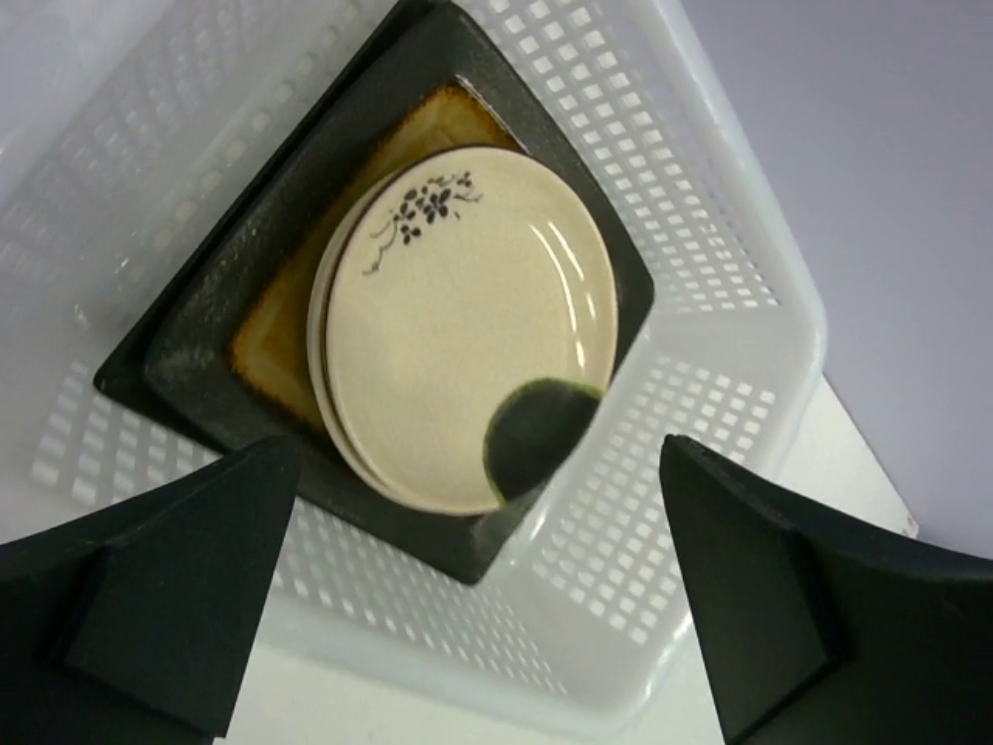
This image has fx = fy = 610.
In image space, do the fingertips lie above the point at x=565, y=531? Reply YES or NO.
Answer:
YES
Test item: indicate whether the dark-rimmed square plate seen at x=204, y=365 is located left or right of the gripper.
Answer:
left
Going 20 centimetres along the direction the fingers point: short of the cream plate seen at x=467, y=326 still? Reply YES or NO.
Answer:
NO
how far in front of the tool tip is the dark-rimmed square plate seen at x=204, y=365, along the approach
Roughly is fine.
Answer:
5 centimetres
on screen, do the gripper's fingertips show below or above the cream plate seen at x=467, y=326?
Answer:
below
